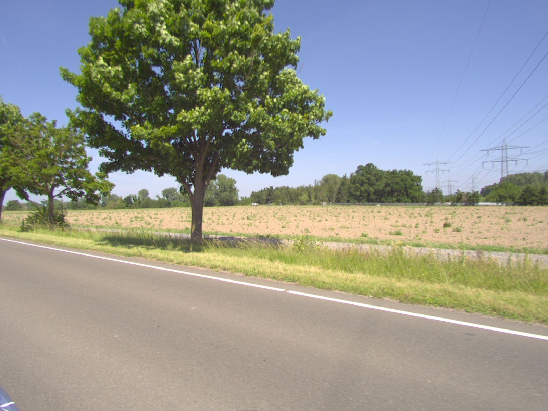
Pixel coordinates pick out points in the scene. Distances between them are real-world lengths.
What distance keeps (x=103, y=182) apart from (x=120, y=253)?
1633 cm

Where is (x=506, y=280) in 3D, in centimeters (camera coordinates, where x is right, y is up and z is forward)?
(417, -131, 647)

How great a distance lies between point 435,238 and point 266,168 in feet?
34.8

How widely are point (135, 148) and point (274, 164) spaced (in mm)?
5791

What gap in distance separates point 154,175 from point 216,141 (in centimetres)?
499

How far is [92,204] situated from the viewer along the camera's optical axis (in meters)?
25.8

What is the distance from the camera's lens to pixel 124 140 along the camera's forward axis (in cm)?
1257

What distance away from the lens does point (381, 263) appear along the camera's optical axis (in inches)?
370

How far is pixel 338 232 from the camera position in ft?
82.0

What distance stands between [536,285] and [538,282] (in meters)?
0.12

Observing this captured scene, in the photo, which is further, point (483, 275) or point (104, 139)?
point (104, 139)

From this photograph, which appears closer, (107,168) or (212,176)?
(107,168)

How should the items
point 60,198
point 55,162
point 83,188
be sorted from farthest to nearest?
point 83,188, point 60,198, point 55,162

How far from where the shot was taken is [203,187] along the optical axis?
1342 centimetres

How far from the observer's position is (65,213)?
26.8 m

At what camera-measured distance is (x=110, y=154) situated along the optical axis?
1463cm

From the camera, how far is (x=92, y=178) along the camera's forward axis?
84.0ft

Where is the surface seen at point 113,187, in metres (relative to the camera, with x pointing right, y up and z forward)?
(-12.85, 1.38, 26.54)

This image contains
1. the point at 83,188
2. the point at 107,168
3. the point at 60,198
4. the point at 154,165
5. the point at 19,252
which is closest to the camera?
the point at 19,252

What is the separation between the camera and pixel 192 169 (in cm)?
1345

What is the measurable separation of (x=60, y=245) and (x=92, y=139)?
16.1 feet

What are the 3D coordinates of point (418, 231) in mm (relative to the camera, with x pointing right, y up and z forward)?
(9869, -1743, 24237)

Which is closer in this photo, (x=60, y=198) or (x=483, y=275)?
(x=483, y=275)
